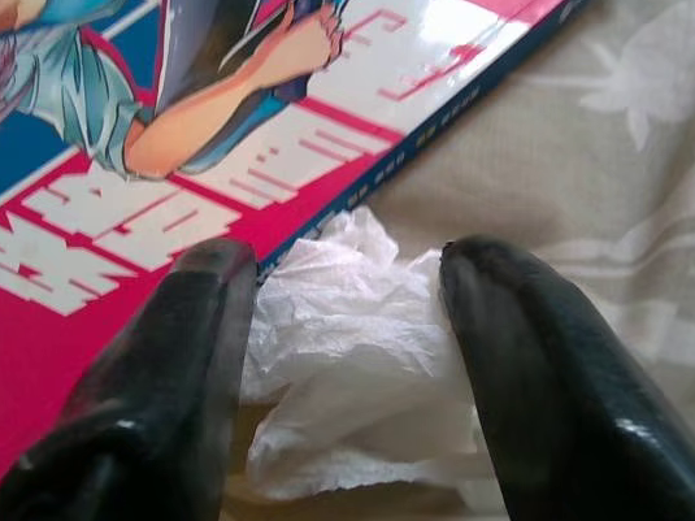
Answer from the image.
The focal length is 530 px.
Operator: Depth of the crumpled white tissue at column 344, row 370 from the viewer?
Robot: 10.2 cm
Operator: What depth does the camera see pixel column 624, row 111 at?
Robot: 13.1 cm
Operator: I need to know: is pixel column 47, row 279 over 20 cm from the camera?
Robot: no
Operator: Need depth of pixel column 75, row 230 from the camera.
Robot: 11.1 cm
Operator: Say whether pixel column 316, row 169 is located less than 30 cm from the camera that shot this.
Robot: yes
